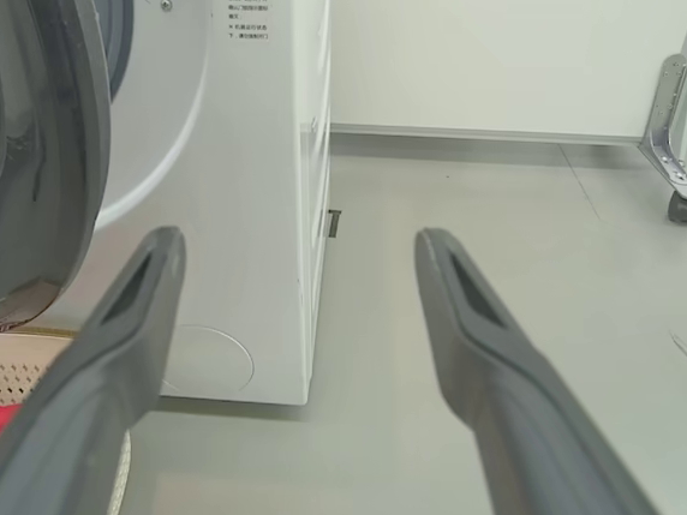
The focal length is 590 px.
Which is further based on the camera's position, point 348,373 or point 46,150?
point 348,373

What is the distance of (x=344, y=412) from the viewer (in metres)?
0.67

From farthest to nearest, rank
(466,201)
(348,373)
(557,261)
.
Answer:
1. (466,201)
2. (557,261)
3. (348,373)

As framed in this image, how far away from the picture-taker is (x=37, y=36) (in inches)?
9.45

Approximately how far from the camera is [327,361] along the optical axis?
0.73m

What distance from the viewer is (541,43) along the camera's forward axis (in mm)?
1002

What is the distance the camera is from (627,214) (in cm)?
104.9

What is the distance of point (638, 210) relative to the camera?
1.06m

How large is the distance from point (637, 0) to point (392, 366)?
0.70 meters

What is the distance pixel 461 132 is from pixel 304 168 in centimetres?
69.3

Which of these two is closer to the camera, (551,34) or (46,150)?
(46,150)

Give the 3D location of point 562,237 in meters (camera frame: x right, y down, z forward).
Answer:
(0.348, -0.035, 0.986)

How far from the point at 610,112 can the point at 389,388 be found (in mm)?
687

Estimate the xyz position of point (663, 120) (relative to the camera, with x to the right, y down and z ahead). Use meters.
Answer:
(0.553, -0.241, 1.073)

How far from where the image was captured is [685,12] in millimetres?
959

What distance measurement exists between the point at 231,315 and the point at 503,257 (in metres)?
0.52

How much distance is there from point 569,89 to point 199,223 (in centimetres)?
80.1

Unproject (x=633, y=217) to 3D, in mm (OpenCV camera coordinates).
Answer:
(484, -69, 1043)

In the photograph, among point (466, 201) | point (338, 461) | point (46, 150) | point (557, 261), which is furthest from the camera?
point (466, 201)

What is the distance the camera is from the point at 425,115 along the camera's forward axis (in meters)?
1.09

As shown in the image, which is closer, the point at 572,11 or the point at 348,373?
the point at 348,373

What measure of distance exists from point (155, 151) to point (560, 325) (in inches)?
22.89

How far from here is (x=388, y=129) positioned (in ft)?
3.65
